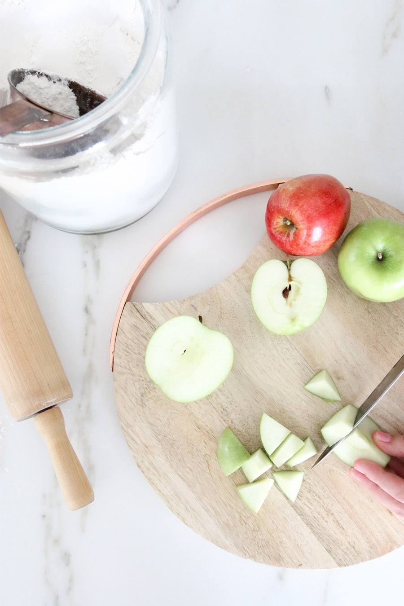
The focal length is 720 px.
What's your best estimate of how long the diced apple cube at (255, 493) is? Answer in centimetres. Roughly is fine. Answer in a sentence.
At its longest, the diced apple cube at (255, 493) measures roughly 3 centimeters.
Edge to edge, how wide is the chopped apple piece at (355, 439)? Answer in centimetres. Roughly is fine. Answer in a sentence.
To grasp the chopped apple piece at (355, 439), the gripper must open about 4 centimeters.
How much is the width of the halved green apple at (187, 358)? Answer in centimetres. Roughly is fine. Answer in a sentence.
Side to side, the width of the halved green apple at (187, 358) is about 7 centimeters.
Looking at this picture, how long is the chopped apple piece at (355, 439)? Answer in centimetres. Roughly is fine. Answer in a sentence.
In real life, the chopped apple piece at (355, 439) is about 6 centimeters long.
length the rolling pin handle please
Answer in centimetres. Roughly is fine. Answer in a sentence.
A ruler laid along the rolling pin handle would read about 9 centimeters.
Can you estimate how wide the diced apple cube at (255, 493) actually is? Answer in centimetres. Roughly is fine. Answer in a sentence.
The breadth of the diced apple cube at (255, 493) is about 2 centimeters.
